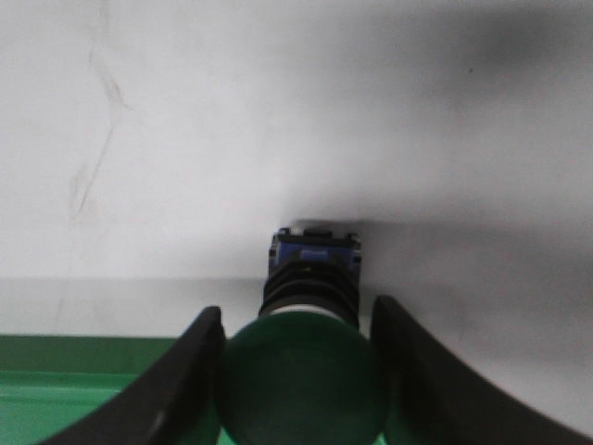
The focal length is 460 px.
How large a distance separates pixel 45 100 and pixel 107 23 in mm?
36

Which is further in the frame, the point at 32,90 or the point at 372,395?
the point at 32,90

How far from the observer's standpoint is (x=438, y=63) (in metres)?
0.153

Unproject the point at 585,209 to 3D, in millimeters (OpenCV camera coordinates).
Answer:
(101, -1, 159)

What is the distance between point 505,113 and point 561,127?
0.75 inches

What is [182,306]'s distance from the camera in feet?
0.586

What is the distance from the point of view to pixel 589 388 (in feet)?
0.572

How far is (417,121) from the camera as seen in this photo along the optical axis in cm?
15.7

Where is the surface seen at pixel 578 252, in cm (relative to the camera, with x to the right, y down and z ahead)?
(10.1, 1.4, 16.3)

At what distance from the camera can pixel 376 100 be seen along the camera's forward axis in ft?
0.515

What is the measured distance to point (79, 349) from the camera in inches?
6.86

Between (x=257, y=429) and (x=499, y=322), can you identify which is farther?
(x=499, y=322)

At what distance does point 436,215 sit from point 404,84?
0.047m

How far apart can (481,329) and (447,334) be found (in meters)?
0.012

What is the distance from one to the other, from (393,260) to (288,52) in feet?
0.272

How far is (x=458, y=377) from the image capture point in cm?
7.8

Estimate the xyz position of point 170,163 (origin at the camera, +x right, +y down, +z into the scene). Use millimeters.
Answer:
(-45, -18, 169)

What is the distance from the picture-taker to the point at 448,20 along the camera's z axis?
0.491 feet

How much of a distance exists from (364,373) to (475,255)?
93 millimetres

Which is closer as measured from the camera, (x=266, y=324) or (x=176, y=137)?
(x=266, y=324)

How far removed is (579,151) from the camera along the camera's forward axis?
0.155m
